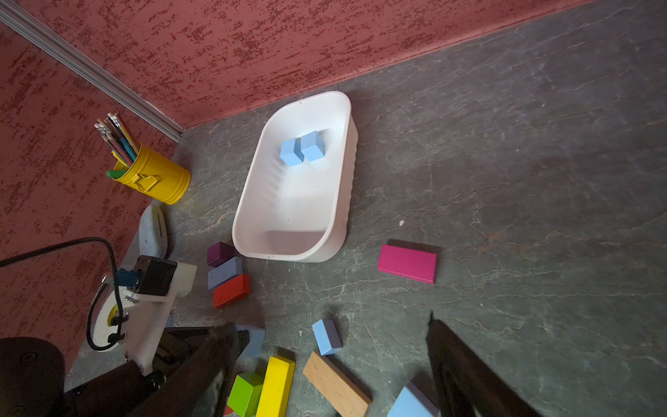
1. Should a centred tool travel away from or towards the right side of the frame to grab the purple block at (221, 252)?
away from
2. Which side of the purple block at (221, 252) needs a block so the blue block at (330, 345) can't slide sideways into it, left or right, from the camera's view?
right
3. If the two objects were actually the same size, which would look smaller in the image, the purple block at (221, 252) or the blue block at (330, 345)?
the purple block
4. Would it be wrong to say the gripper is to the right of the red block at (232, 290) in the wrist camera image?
no
